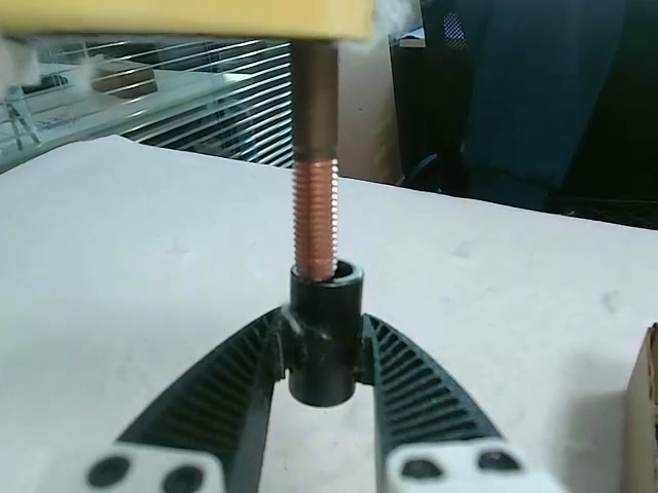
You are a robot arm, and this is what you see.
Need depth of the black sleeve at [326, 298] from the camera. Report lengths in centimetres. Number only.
12
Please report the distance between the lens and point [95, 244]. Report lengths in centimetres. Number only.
42
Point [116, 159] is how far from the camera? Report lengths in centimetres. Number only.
61
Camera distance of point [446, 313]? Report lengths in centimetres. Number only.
31
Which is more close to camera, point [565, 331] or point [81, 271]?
point [565, 331]
